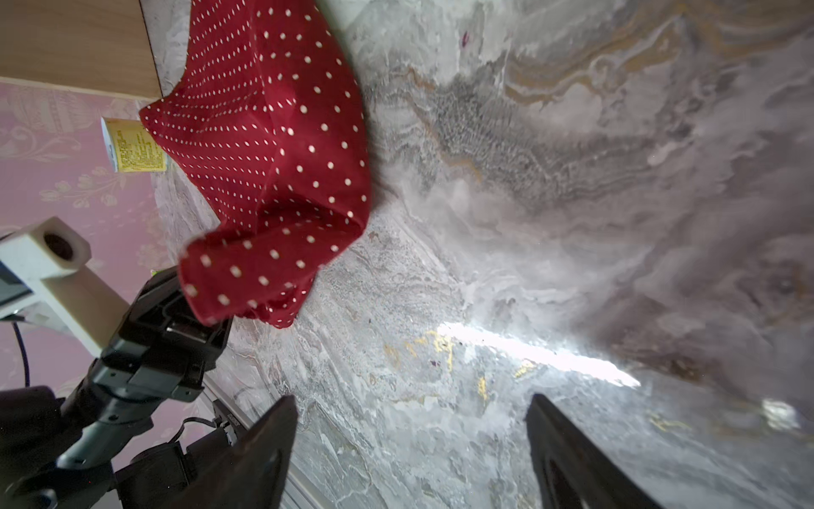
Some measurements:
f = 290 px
- What horizontal-and-vertical displacement aligns the gripper with the dotted cloth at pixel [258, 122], in inches?
- Left by 4.3 inches and up by 2.9 inches
- What forward advance puts the fingertips level with the dotted cloth, in inches?
- Approximately 6.3 inches
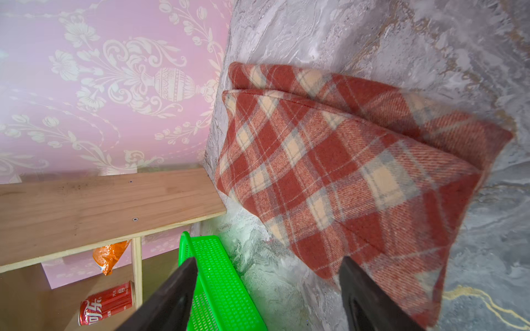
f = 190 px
- What horizontal-and-vertical displacement aligns the gripper with the basket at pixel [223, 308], in inches?
- Left by 3.4 inches and down by 13.1 inches
- What forward advance puts the fingertips level with the basket, in inches?
- Approximately 6.0 inches
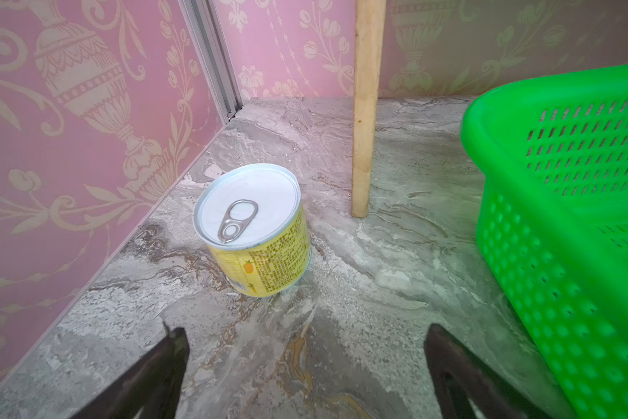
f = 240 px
- What horizontal-and-vertical displacement aligns the gripper with the small yellow can, in inches?
- Left by 1.5 inches and up by 0.3 inches
- What forward advance puts the fingertips level with the green basket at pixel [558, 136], in inches?
- Approximately 4.3 inches
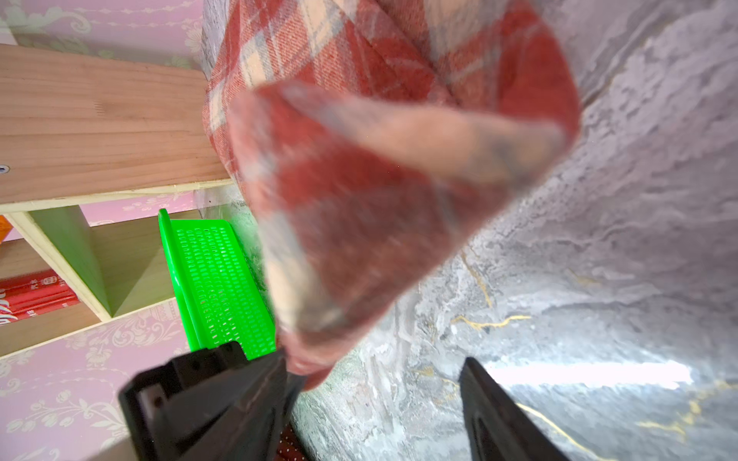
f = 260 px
- What forward advance puts the fingertips level with the basket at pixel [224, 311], in inches?
- Approximately 7.6 inches
